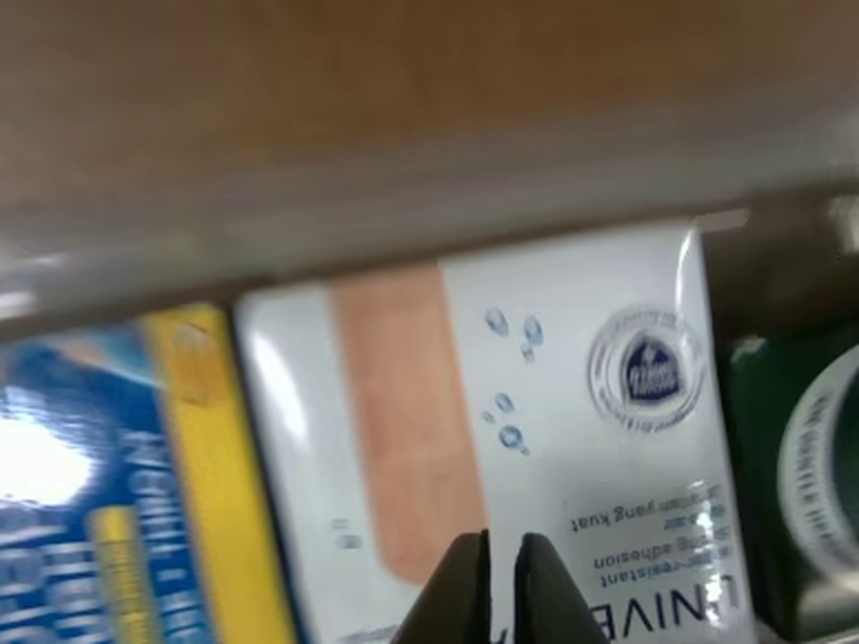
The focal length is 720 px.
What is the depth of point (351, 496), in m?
0.121
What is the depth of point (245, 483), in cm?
12.6
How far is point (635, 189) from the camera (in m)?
0.167
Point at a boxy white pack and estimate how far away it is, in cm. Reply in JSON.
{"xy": [480, 394], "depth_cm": 12.1}
